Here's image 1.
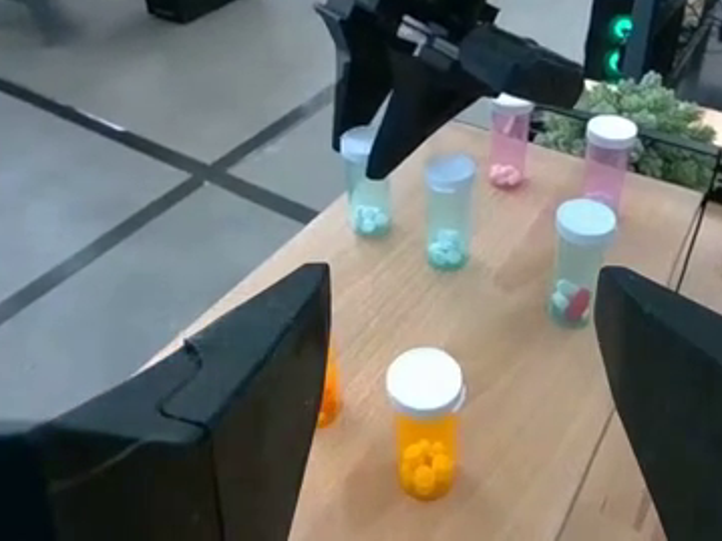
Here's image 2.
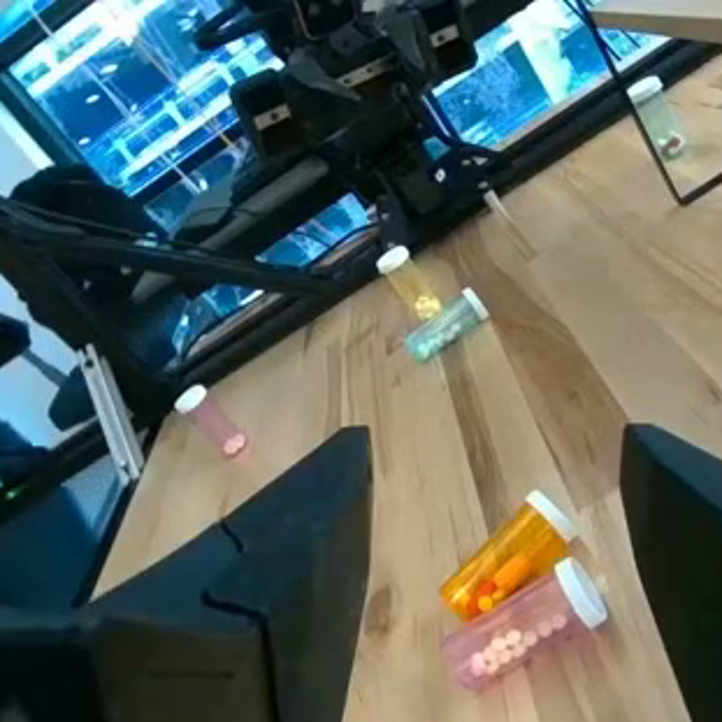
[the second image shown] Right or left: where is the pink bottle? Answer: right
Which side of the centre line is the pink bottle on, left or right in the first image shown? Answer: right
